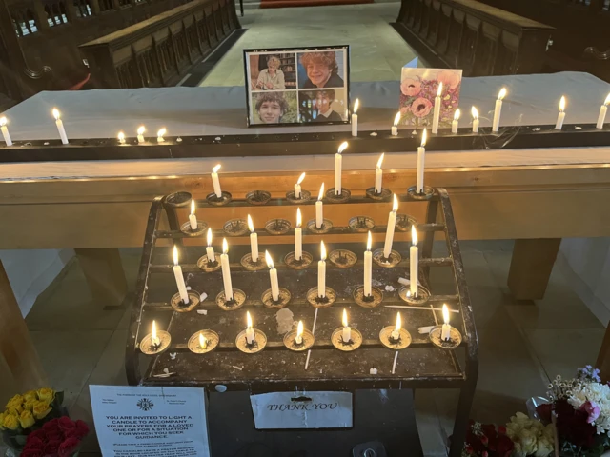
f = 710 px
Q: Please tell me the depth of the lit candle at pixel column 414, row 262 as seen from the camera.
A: Estimated at 131.8 centimeters.
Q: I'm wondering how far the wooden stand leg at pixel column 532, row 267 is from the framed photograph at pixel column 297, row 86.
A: They're about 105.8 centimeters apart.
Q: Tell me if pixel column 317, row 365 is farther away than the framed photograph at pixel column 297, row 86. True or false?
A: false
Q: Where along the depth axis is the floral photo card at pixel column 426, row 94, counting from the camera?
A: That's 172.4 centimeters.
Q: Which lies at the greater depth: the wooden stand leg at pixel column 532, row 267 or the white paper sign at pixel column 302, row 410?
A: That would be the wooden stand leg.
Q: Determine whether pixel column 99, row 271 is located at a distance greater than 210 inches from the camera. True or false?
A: false
